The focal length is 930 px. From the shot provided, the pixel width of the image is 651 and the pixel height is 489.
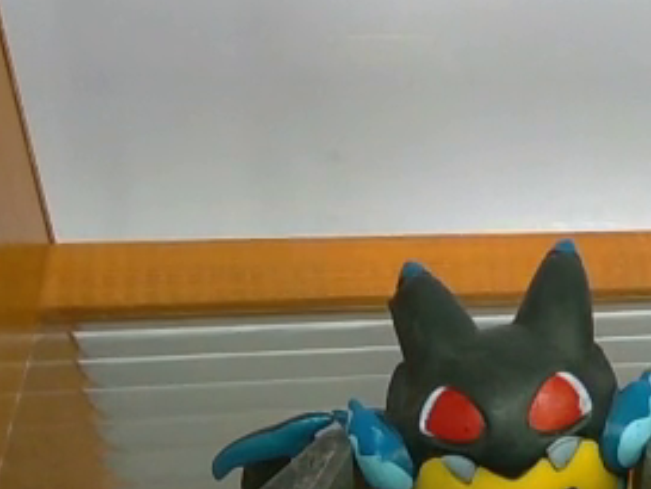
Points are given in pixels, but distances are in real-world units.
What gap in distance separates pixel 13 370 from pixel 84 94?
291 mm

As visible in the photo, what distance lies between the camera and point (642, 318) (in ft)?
0.776

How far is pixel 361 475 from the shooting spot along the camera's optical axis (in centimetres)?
13.4

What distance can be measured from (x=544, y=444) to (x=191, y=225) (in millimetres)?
413

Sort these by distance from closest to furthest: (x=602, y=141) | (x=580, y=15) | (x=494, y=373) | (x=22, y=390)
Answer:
(x=494, y=373) → (x=22, y=390) → (x=580, y=15) → (x=602, y=141)

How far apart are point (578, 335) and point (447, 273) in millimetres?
112

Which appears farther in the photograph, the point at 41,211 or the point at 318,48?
the point at 318,48

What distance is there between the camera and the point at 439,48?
471 millimetres

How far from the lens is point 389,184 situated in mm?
512

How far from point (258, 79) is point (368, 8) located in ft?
0.211

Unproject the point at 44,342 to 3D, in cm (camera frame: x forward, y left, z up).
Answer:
(22.8, 6.4, -2.3)

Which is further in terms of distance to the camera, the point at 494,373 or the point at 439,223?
the point at 439,223

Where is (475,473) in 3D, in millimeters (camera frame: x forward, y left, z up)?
(121, -20, -30)

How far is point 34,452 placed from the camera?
20.0 centimetres

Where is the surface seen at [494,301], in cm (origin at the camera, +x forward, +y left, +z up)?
(23.7, -4.4, -1.5)

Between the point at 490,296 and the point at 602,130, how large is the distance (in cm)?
29.4

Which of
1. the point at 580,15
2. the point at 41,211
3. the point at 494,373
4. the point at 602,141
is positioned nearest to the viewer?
the point at 494,373

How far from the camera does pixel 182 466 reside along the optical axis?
19.9 centimetres

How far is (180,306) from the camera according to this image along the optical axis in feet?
0.769

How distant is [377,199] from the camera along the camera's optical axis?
516 mm

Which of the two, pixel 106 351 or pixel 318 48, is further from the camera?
pixel 318 48

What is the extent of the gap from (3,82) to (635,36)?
1.142 ft

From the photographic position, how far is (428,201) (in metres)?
0.518
